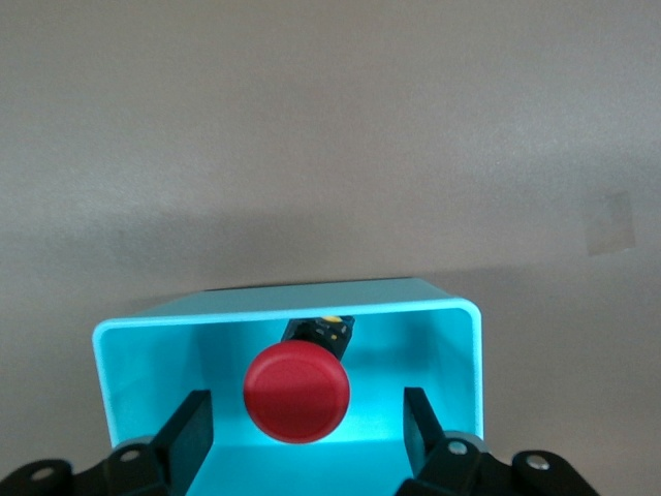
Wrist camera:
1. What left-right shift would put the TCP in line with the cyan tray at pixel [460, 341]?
6.0 cm right.
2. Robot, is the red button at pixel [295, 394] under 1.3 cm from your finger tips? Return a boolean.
False
